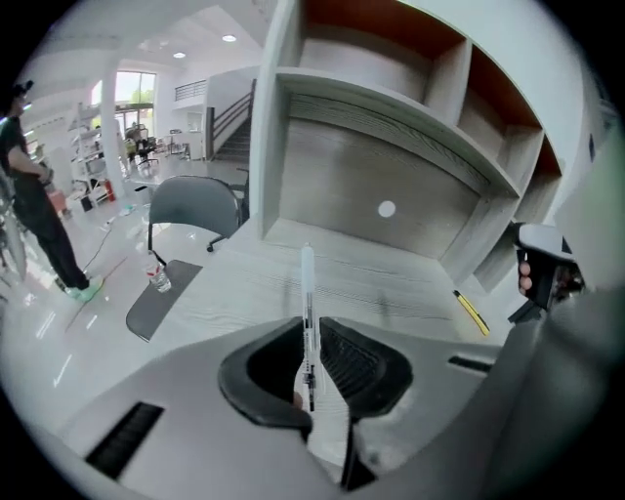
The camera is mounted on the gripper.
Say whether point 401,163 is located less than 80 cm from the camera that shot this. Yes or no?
yes

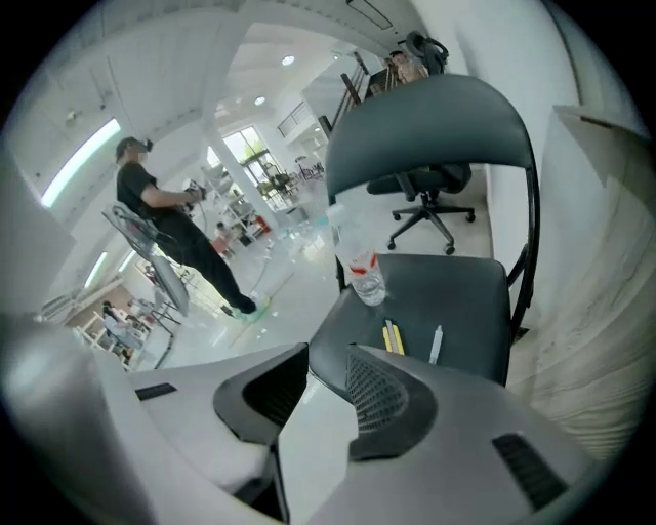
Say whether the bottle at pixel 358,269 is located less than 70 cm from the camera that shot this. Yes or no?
yes

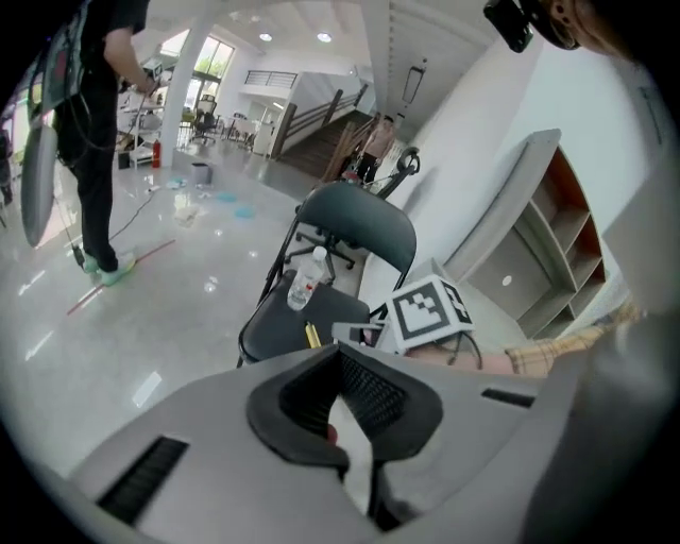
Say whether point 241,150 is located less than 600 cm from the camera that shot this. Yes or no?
yes

